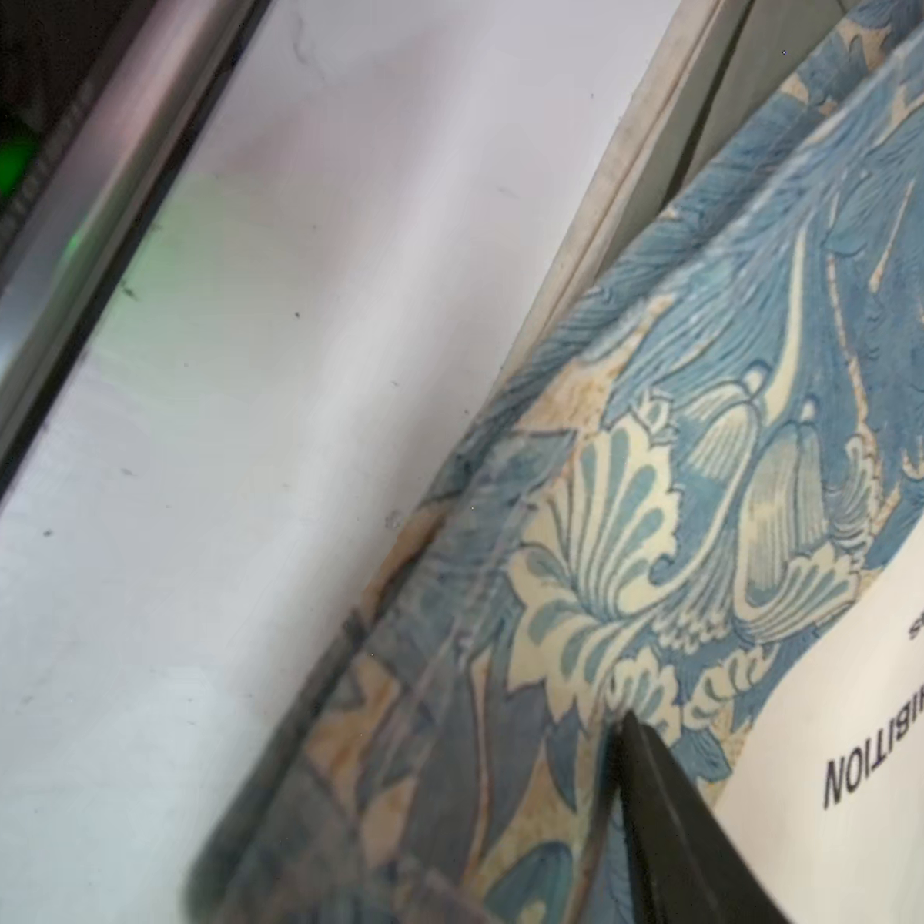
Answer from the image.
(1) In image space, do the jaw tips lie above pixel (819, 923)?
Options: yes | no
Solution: yes
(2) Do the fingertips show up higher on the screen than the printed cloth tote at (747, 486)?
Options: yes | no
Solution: no
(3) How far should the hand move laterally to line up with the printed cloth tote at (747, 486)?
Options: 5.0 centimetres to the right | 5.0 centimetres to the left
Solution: 5.0 centimetres to the right
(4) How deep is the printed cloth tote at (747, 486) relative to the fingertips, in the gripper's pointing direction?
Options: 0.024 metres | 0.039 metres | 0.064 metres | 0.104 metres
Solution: 0.039 metres
